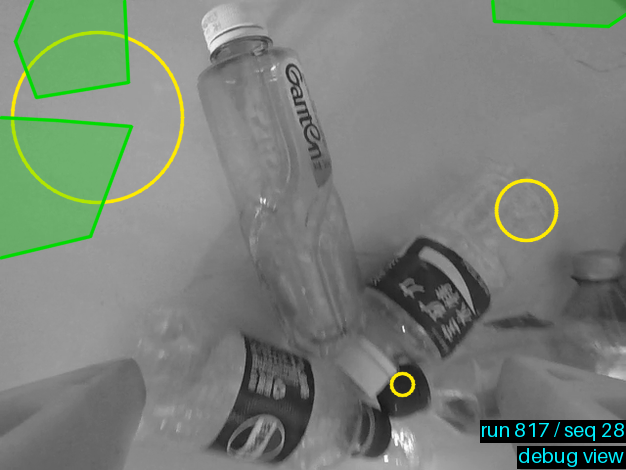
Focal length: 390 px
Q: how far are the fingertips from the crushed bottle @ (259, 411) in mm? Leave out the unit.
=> 95
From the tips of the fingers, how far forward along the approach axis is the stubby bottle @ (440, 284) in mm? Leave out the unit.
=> 104
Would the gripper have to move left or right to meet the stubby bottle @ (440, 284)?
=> right
